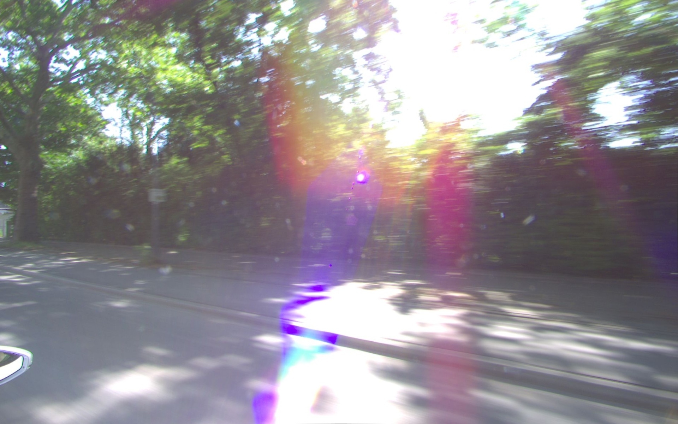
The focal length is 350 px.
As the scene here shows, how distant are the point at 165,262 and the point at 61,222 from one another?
57.9 ft

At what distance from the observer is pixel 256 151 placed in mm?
11538

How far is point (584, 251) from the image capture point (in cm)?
803

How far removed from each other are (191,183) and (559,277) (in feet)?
47.8

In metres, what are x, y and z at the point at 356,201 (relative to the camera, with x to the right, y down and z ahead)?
(0.68, -0.65, 13.50)

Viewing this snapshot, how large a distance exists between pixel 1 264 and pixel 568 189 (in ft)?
58.5

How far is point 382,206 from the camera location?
36.3ft

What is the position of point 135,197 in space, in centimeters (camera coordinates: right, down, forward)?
(-1021, -102, 1739)

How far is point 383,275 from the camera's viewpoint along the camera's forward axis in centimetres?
916

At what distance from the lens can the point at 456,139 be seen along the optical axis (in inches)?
452

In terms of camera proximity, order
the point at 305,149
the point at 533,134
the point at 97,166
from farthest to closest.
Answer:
the point at 97,166 > the point at 305,149 > the point at 533,134

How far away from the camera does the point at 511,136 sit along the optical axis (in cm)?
1005

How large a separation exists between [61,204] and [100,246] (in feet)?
23.9

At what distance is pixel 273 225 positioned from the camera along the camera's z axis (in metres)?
13.1

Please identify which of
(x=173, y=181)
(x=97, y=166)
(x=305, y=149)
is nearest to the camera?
(x=305, y=149)

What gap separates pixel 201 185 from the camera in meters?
15.2

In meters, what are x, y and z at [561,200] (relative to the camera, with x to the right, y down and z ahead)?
(5.28, -0.42, 8.23)

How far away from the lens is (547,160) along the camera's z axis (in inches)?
351

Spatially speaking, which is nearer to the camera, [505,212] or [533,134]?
[505,212]

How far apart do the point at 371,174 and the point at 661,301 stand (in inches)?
304

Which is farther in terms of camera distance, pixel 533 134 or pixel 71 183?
pixel 71 183

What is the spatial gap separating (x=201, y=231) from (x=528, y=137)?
12934 millimetres
